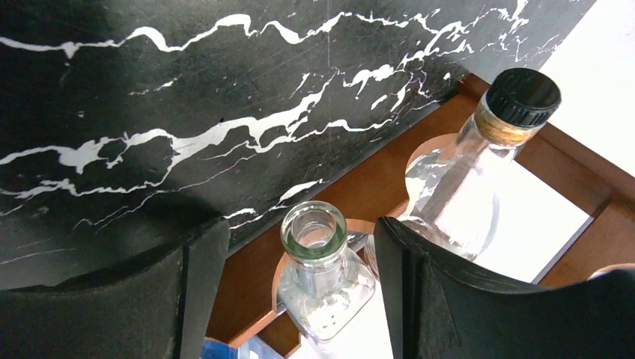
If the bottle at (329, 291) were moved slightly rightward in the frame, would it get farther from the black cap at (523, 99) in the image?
No
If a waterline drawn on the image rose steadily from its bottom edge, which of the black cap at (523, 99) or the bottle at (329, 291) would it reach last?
The black cap
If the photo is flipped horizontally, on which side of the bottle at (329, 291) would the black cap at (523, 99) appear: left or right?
Left
